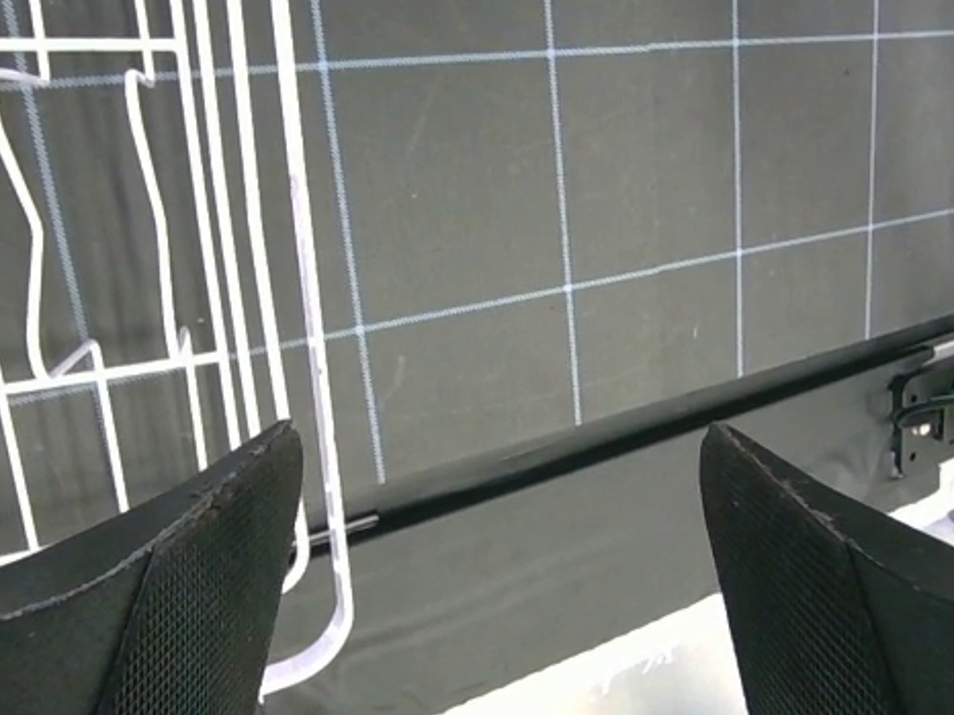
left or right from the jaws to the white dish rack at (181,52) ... Left.
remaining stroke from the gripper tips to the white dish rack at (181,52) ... 187 mm.
